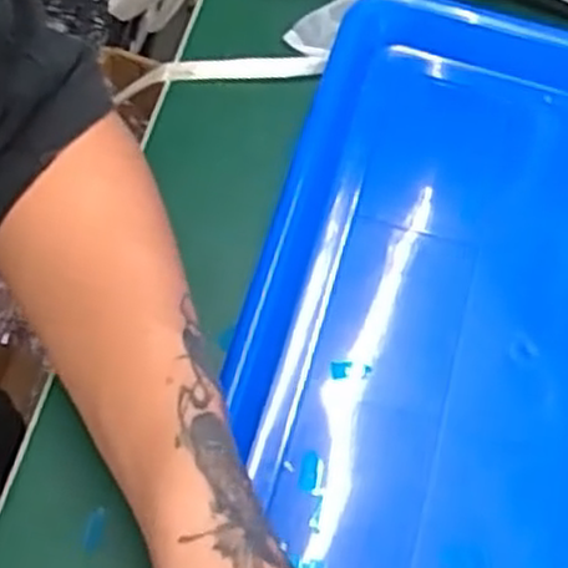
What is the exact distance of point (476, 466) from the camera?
15.45 inches

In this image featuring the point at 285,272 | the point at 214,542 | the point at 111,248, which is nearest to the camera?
the point at 214,542

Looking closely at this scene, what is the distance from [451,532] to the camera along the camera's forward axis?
15.06 inches

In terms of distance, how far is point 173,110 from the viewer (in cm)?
46.7

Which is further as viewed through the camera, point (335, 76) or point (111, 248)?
point (335, 76)

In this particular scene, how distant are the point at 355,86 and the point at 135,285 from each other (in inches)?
7.50

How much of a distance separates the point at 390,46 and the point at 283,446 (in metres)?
0.21

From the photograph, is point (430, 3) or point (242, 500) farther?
point (430, 3)

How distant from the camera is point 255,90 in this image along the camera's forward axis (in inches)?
18.25

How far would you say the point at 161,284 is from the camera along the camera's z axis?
0.34 meters

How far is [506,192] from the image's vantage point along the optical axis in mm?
458

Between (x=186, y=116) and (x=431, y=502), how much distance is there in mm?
228

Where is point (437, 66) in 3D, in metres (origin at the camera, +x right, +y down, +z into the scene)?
(0.080, -0.113, 0.464)

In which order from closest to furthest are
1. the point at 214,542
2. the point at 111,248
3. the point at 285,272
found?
the point at 214,542 < the point at 111,248 < the point at 285,272

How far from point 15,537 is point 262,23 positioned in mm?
294

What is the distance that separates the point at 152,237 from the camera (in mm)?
349

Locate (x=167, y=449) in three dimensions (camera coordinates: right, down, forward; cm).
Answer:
(-3.8, 5.3, 29.6)

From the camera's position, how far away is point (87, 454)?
378 millimetres

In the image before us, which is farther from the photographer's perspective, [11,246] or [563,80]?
[563,80]

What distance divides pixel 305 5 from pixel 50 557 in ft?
1.02

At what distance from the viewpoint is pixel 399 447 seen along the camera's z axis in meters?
0.40

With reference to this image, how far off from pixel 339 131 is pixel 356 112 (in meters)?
0.01

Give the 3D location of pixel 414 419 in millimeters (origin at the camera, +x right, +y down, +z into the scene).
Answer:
(56, 58, 398)
